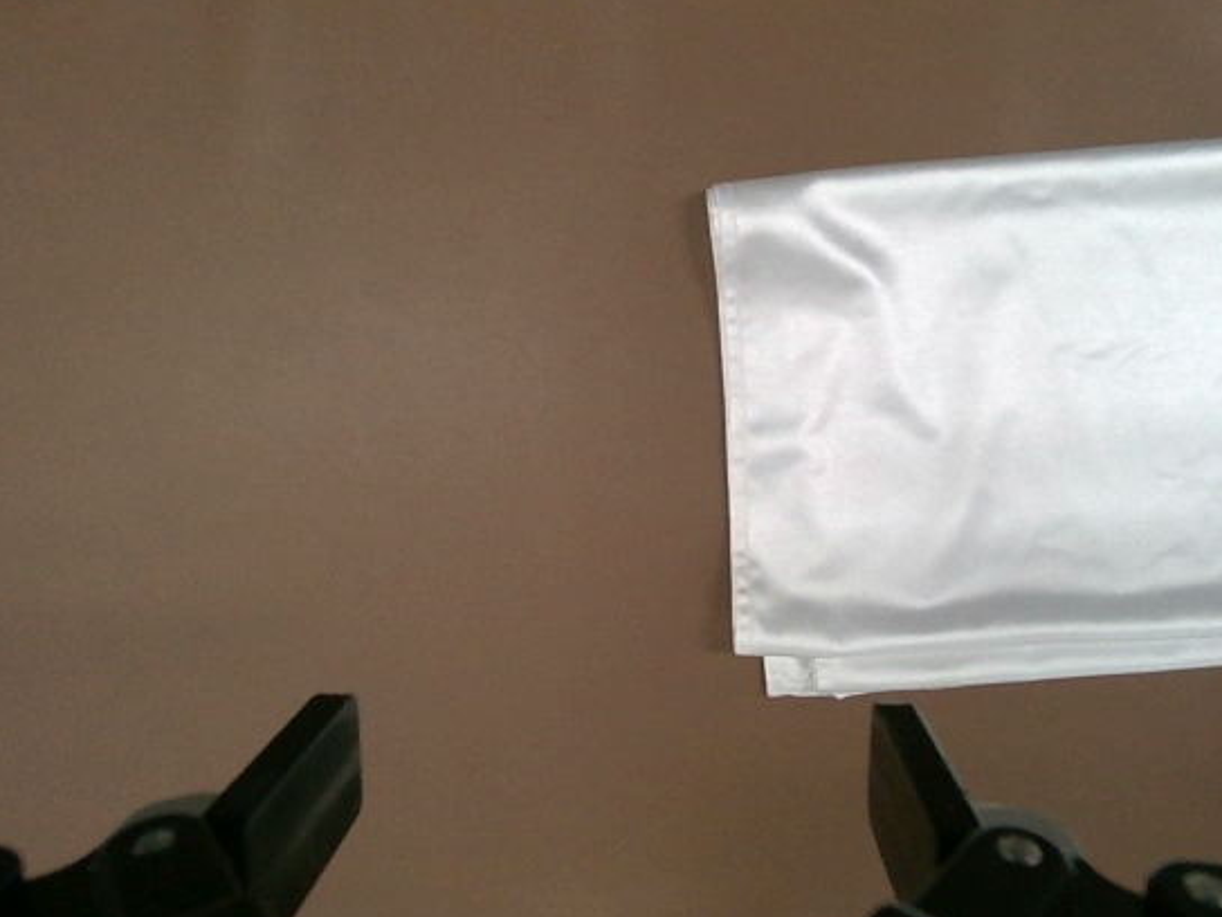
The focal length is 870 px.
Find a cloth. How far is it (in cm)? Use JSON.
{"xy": [1056, 398], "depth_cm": 58.8}
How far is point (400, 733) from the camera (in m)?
0.600
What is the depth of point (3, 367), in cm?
60.3
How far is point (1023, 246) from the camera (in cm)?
58.6
